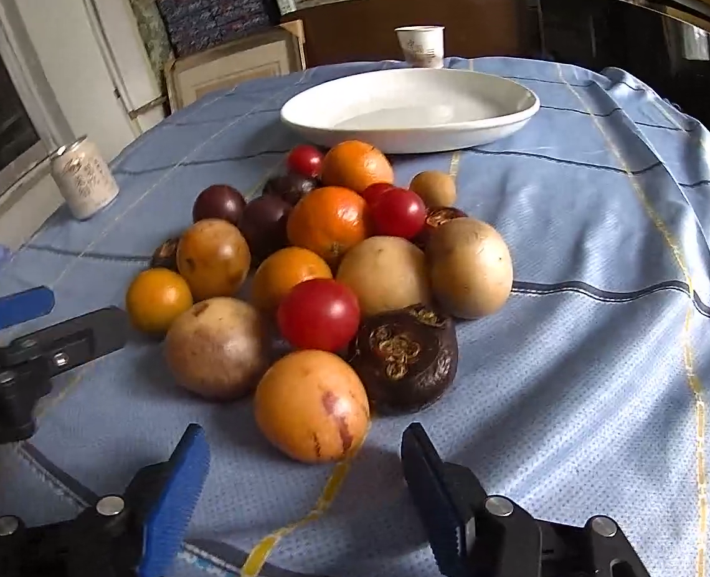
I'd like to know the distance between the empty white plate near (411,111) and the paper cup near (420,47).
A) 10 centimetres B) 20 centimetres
B

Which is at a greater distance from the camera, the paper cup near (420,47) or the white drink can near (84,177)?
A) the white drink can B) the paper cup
B

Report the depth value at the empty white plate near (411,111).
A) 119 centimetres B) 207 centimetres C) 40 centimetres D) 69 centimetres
C

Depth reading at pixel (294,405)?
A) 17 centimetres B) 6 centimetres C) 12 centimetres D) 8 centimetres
C

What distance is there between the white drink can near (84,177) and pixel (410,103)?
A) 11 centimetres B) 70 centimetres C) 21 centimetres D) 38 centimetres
D

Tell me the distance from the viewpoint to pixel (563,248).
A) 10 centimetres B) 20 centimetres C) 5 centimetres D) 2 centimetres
B

